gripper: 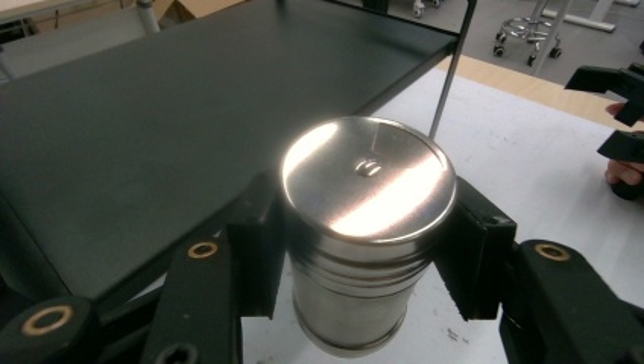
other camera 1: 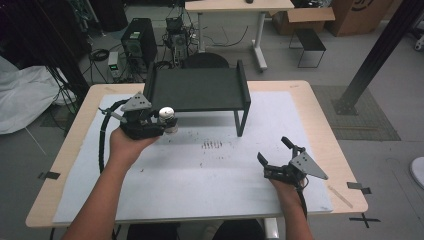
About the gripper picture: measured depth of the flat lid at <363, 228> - 5.9 cm
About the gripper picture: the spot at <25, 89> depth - 21.2 cm
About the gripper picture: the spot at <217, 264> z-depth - 6.2 cm
